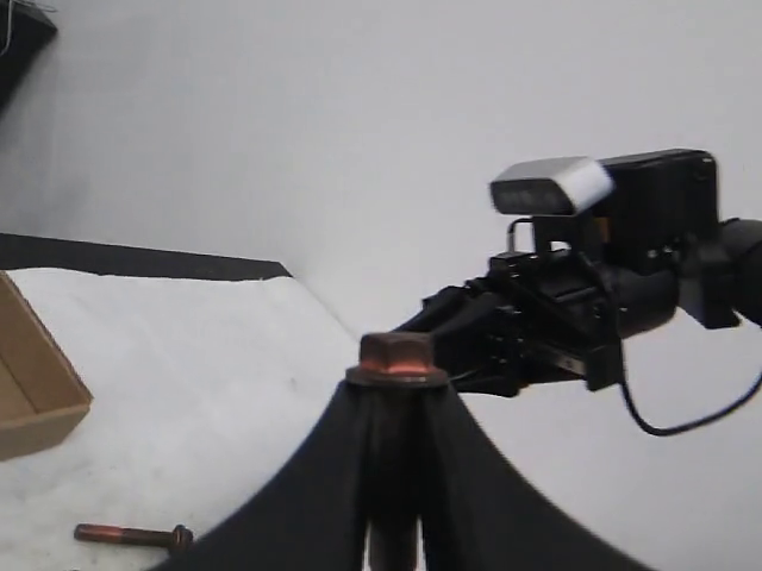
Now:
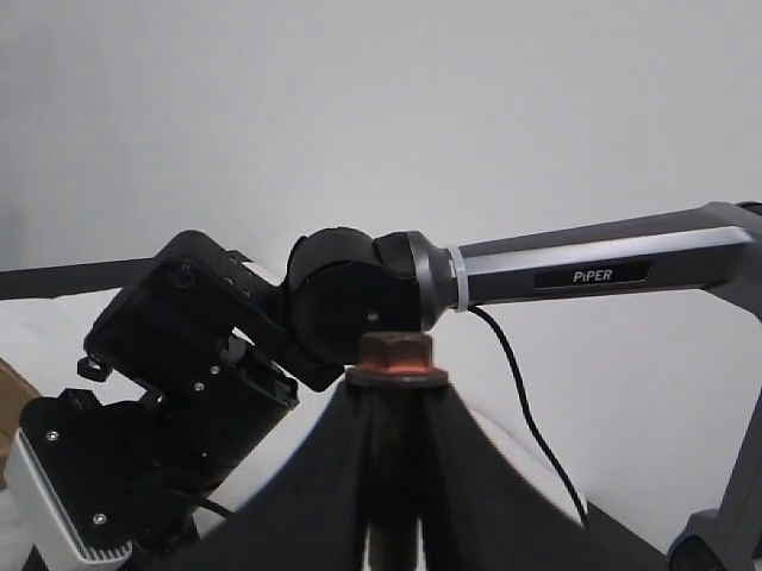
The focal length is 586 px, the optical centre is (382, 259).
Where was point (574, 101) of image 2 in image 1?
hidden
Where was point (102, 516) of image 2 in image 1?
moved
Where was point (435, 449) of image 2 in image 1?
on the gripper
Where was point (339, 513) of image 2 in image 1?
on the gripper
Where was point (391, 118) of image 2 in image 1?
[464, 164]
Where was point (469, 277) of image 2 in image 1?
moved
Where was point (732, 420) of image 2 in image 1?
out of view
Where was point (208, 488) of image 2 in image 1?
moved
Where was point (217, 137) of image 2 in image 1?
[287, 150]
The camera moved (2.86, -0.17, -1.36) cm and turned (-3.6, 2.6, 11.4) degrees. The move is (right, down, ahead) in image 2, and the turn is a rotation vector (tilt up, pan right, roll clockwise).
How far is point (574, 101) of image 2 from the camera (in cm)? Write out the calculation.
Same point in image 1: hidden, so can't triangulate
Depth ~ 67.5 cm
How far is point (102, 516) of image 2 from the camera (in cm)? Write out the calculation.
Same point in image 1: it moved, so can't triangulate
Depth ~ 26.9 cm
